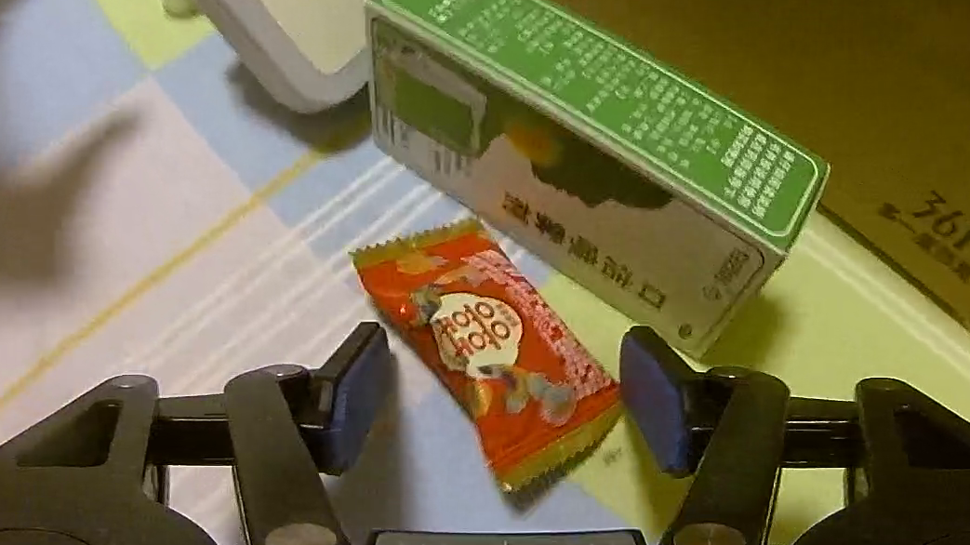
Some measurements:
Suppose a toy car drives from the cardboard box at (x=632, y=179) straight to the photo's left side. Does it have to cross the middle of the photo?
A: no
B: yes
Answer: B
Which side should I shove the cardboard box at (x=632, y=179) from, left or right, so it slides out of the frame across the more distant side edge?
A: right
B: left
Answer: A
